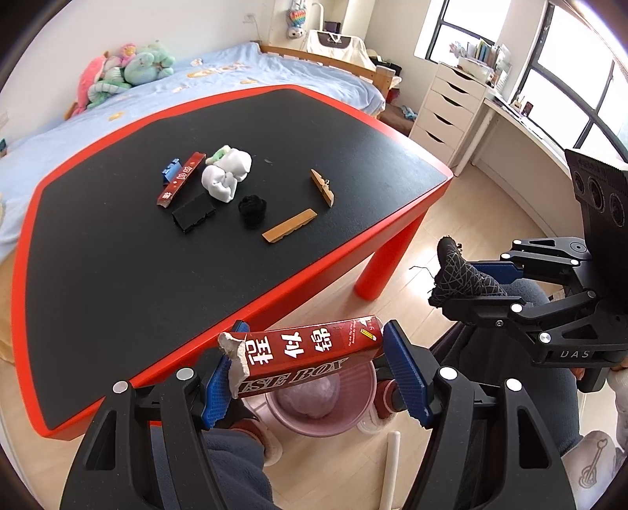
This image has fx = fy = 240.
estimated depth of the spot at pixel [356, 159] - 12.9 inches
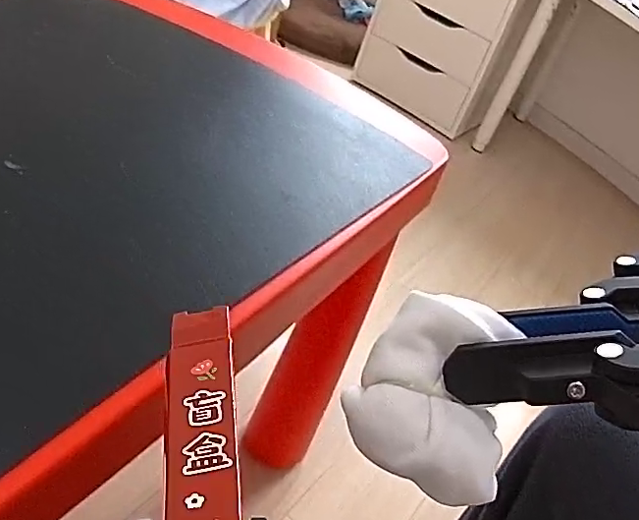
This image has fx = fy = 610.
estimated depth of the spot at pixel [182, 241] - 12.1 inches
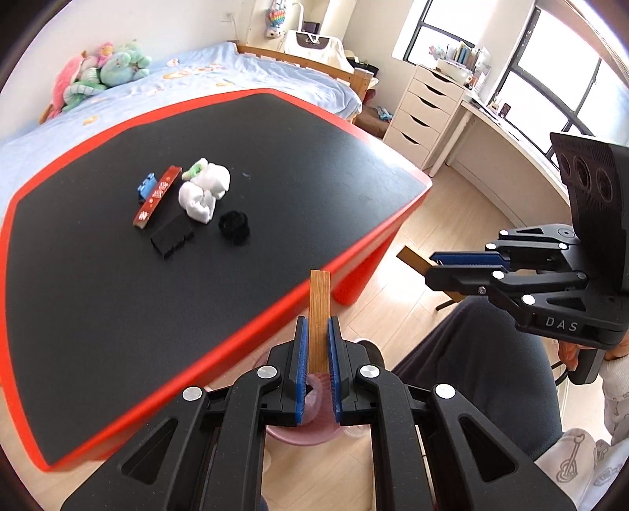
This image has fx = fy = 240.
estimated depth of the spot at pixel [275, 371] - 3.2 inches
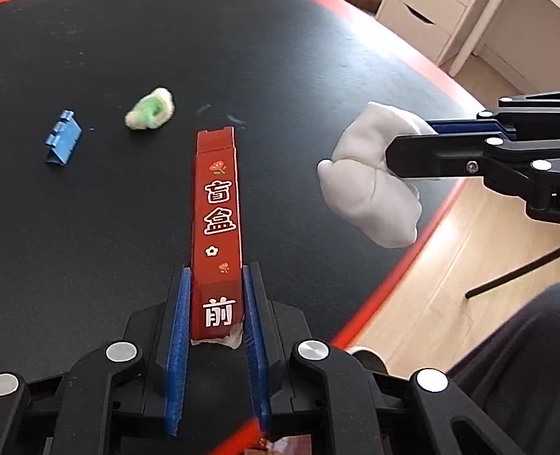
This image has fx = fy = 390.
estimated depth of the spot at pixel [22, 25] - 10.8 inches
